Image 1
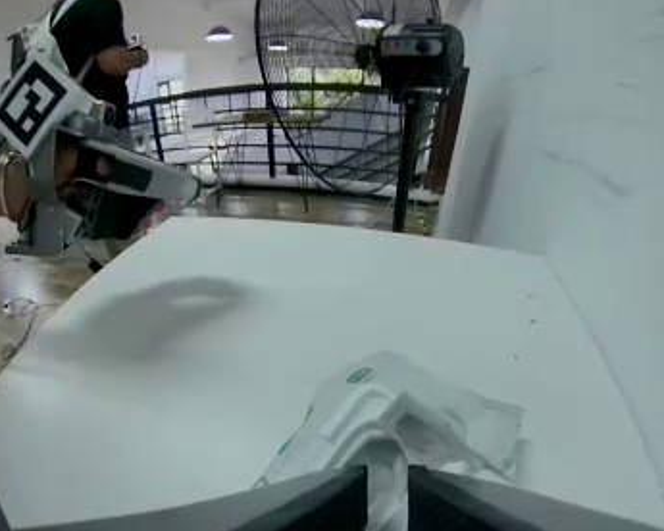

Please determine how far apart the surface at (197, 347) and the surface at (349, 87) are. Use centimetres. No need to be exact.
288 centimetres
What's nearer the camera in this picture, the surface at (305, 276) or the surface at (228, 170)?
the surface at (305, 276)
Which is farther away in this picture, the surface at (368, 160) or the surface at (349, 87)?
the surface at (368, 160)
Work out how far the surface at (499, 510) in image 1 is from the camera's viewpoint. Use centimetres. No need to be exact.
5 centimetres
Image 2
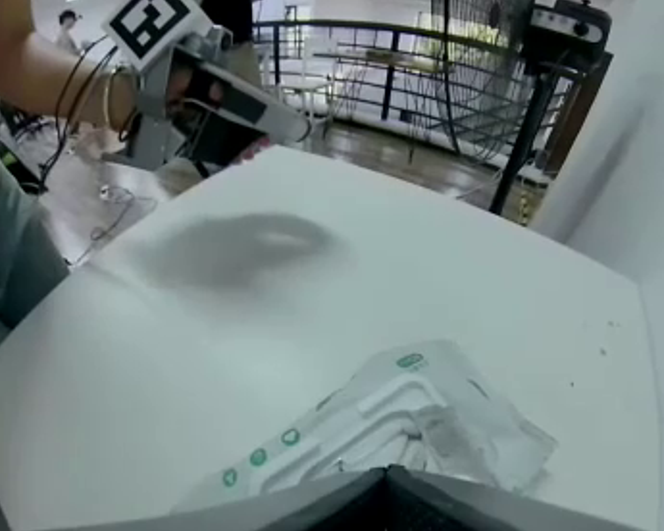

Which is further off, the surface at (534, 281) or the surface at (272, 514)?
the surface at (534, 281)
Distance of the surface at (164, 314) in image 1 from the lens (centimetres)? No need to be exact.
27 centimetres
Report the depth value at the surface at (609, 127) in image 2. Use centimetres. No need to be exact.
62 centimetres
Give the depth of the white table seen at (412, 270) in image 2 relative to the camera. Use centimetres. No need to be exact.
27 centimetres
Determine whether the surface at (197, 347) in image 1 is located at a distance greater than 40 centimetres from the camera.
no
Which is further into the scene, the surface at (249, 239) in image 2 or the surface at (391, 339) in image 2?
the surface at (249, 239) in image 2
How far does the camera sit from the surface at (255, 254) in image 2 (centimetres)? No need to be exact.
29 centimetres
